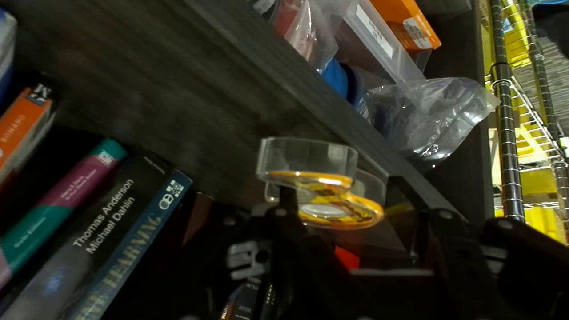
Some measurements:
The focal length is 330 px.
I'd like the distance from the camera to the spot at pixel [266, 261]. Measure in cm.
12.0 cm.
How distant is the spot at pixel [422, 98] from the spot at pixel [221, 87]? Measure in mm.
305 mm.
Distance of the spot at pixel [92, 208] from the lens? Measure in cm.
24.8 cm.
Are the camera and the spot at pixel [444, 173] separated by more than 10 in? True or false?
True.
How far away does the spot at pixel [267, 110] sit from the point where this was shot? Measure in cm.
18.5 cm.
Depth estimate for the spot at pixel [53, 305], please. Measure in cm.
22.5 cm.
